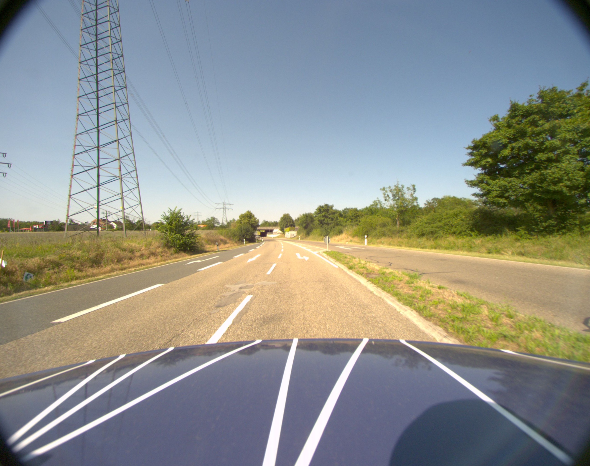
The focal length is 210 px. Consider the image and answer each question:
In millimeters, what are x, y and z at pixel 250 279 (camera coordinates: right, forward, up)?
(-1795, 8128, -1729)

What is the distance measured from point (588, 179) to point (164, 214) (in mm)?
27921

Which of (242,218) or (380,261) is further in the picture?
(242,218)

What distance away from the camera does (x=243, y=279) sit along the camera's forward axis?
8.10 m

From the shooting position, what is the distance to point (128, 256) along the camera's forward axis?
566 inches

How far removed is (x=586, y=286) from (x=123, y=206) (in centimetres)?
3903

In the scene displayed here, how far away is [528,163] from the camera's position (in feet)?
37.9

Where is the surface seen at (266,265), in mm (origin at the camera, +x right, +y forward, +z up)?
(-1660, 11778, -1702)

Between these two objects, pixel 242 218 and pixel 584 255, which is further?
pixel 242 218

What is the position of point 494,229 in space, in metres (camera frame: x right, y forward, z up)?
(13.98, 14.64, 0.42)

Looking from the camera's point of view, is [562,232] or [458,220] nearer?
[562,232]

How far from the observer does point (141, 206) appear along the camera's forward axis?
33.6m

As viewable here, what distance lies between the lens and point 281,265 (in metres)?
11.4

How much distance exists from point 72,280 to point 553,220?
24607 mm

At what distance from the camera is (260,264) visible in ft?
40.8

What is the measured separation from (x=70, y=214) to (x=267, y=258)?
96.8ft

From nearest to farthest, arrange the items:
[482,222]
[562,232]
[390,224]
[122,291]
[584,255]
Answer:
[122,291] < [584,255] < [562,232] < [482,222] < [390,224]

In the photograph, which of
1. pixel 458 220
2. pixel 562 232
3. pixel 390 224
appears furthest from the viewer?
pixel 390 224

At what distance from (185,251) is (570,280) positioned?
24.6 m

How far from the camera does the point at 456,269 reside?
345 inches

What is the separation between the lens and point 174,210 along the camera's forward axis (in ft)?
69.7

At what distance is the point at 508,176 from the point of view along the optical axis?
42.3ft

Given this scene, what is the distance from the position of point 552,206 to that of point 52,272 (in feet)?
85.2
